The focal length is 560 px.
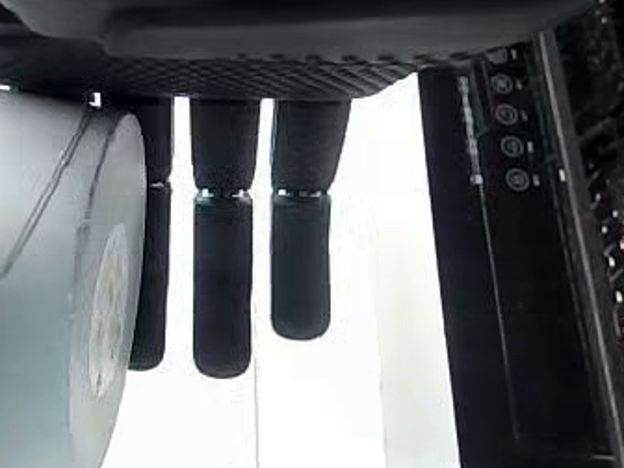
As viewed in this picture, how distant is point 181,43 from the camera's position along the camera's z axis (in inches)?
2.36

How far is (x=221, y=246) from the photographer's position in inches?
5.66

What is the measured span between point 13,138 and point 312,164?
74mm

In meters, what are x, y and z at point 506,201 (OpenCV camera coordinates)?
(0.114, -0.021, 0.367)

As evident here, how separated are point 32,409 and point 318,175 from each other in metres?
0.087

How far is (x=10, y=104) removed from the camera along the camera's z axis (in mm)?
85

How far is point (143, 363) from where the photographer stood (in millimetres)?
143

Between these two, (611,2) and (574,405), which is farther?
(611,2)

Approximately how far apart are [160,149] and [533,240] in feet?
0.965

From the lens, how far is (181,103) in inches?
4.67

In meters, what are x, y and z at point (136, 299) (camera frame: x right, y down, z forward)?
(-0.042, 0.016, 0.131)

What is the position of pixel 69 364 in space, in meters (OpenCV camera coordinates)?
(-0.036, 0.020, 0.079)

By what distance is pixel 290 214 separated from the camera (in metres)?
0.148

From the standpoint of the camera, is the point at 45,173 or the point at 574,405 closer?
the point at 45,173

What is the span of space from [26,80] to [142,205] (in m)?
0.046

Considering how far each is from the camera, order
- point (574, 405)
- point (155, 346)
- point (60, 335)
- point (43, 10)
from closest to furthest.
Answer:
point (43, 10) → point (60, 335) → point (155, 346) → point (574, 405)

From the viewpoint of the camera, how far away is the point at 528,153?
1.277ft

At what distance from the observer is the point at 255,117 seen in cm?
12.5

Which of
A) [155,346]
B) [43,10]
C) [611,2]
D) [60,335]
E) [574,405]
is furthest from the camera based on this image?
[611,2]

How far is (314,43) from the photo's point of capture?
6.2cm

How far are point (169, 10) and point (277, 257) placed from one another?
0.332 feet

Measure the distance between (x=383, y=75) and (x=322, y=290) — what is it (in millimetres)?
82

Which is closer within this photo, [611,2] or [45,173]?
[45,173]
